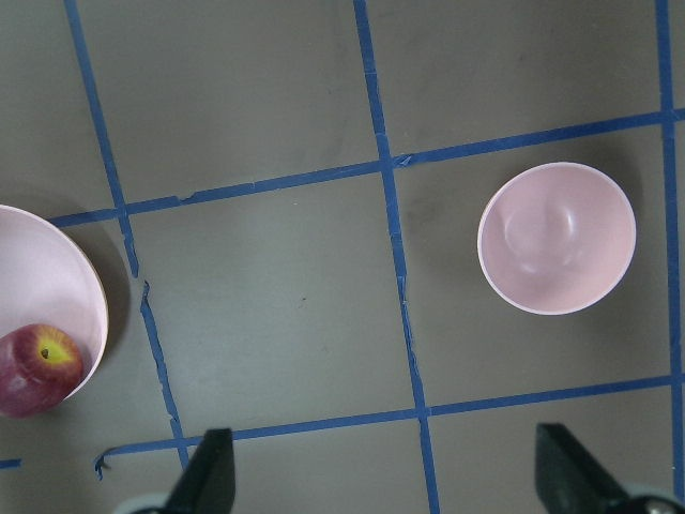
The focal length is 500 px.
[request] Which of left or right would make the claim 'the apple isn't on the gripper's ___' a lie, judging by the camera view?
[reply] Left.
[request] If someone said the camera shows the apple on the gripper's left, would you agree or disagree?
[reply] Agree.
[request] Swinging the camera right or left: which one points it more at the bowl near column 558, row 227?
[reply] Right.
